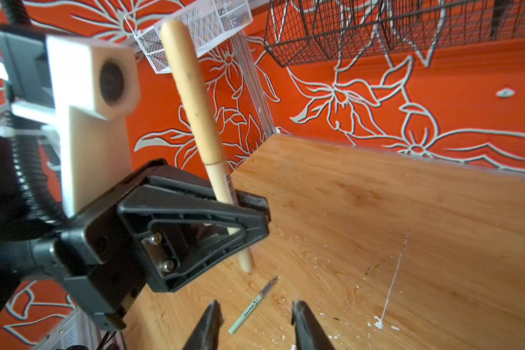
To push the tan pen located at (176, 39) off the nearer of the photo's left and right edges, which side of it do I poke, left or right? Right
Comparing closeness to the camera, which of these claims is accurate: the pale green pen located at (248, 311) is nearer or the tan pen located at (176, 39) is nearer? The tan pen is nearer
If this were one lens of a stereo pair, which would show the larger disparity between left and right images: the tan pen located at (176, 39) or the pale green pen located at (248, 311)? The tan pen
